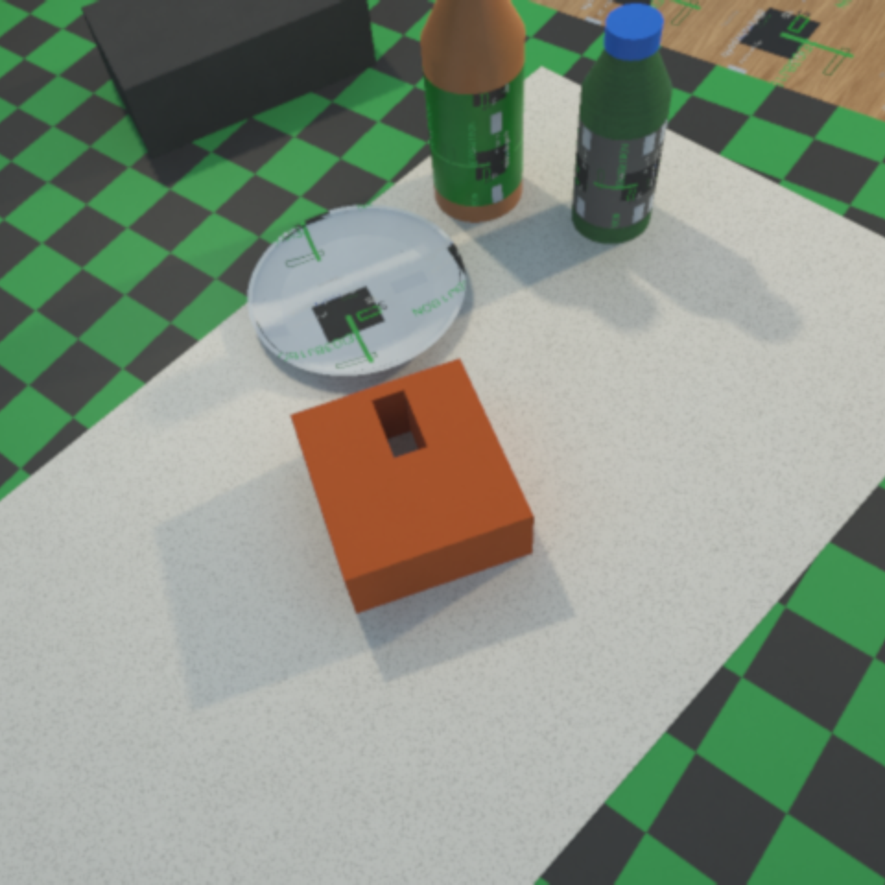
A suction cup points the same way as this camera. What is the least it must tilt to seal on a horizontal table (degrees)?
31

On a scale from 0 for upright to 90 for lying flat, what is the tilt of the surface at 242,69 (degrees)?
0

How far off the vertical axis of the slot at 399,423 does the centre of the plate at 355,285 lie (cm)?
13.3

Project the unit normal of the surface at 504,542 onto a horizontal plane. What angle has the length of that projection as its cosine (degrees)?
0

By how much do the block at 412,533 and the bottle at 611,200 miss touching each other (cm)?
14.8

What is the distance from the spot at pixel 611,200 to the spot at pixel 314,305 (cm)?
19.7

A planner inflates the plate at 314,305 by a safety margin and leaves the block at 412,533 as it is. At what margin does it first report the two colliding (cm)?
3.3

